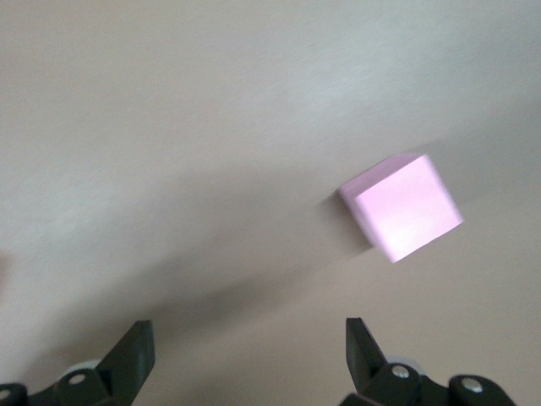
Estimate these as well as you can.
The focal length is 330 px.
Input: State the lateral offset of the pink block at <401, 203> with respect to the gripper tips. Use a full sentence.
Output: Lining my fingers up with the pink block at <401, 203> takes a sideways move of 0.108 metres right.
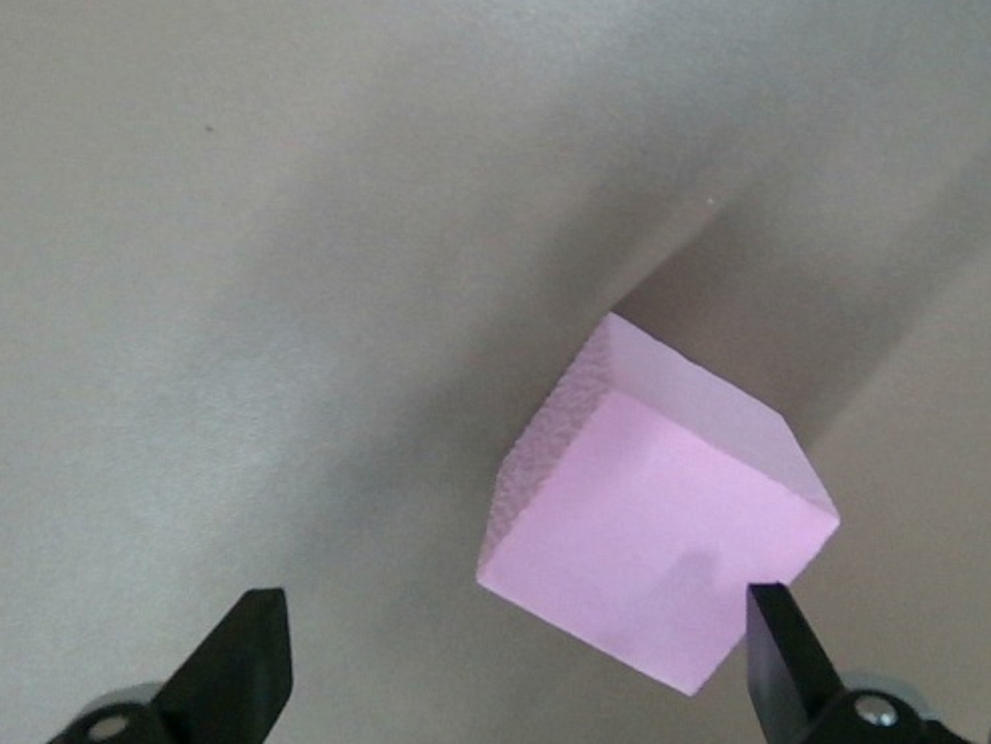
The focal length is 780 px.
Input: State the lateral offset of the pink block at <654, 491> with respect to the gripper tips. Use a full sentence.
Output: Lining my fingers up with the pink block at <654, 491> takes a sideways move of 0.029 metres right.
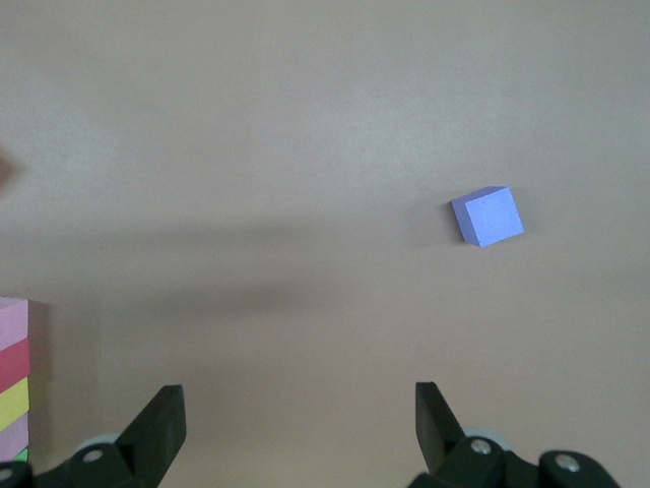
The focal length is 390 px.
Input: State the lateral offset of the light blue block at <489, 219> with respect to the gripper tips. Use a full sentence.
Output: Lining my fingers up with the light blue block at <489, 219> takes a sideways move of 0.218 metres right.
